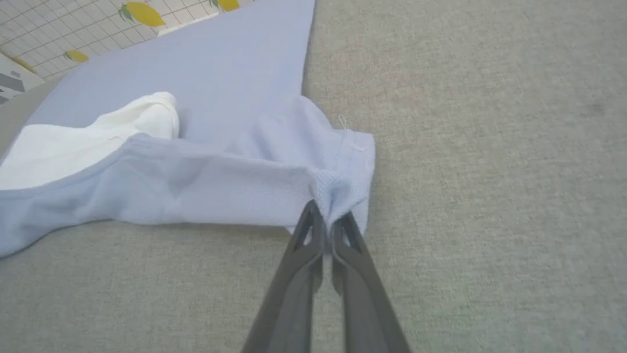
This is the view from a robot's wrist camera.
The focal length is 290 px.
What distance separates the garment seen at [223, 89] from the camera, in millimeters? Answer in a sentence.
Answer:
I'd estimate 260 millimeters.
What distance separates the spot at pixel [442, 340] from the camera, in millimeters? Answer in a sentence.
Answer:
I'd estimate 136 millimeters.
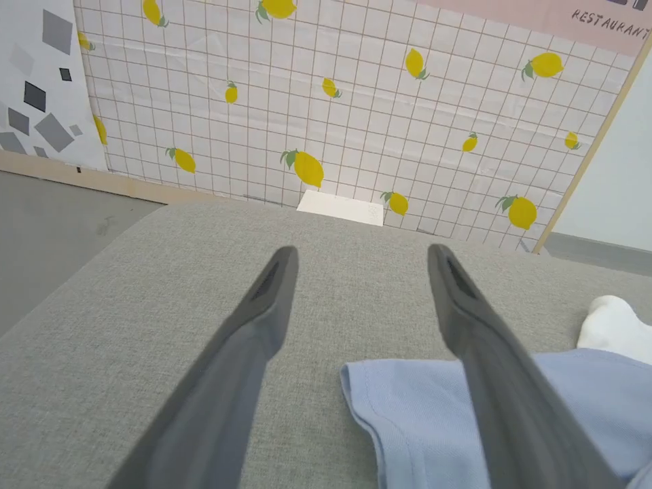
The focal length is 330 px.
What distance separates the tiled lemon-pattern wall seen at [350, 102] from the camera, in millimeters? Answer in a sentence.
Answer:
I'd estimate 737 millimeters.
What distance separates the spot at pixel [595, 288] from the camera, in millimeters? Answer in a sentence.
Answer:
I'd estimate 331 millimeters.
